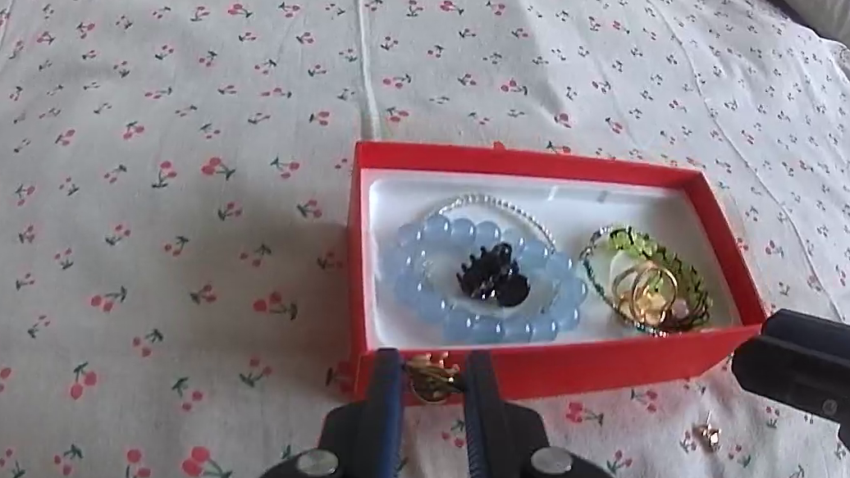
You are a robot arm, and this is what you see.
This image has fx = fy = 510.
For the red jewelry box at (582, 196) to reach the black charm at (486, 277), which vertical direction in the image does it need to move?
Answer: Down.
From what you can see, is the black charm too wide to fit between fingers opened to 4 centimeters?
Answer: Nope.
